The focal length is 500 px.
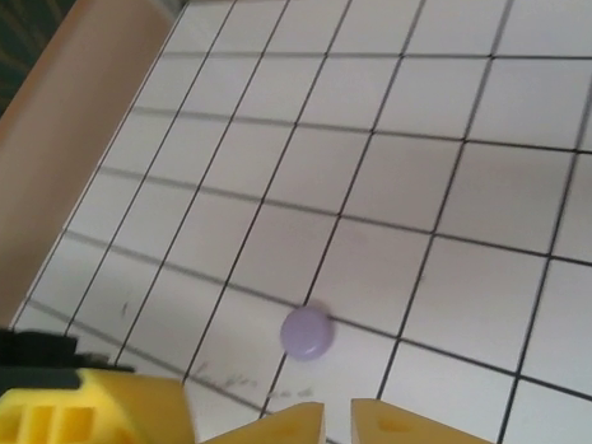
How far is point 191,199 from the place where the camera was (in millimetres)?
616

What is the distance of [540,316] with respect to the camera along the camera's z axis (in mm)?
379

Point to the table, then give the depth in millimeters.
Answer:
(582, 313), 365 millimeters

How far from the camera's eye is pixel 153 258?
0.60 metres

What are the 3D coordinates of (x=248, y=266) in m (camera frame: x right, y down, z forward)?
(-0.049, 0.047, 0.532)

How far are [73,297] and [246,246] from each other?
0.25m

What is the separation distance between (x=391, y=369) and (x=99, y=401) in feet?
1.04

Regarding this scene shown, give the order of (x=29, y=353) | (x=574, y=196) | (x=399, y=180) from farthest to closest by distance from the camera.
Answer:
(x=399, y=180) > (x=574, y=196) > (x=29, y=353)

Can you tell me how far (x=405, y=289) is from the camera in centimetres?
44.0

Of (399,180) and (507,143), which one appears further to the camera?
(399,180)

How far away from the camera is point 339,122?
0.56 metres

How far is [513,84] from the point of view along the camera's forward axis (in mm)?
478

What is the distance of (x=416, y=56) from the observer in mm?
549

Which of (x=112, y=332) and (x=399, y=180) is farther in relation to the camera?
(x=112, y=332)

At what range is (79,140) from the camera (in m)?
0.77

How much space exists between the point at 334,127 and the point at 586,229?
0.28 metres

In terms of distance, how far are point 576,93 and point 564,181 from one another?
9.1 cm

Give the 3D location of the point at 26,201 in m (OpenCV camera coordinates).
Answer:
(-0.376, -0.028, 0.723)
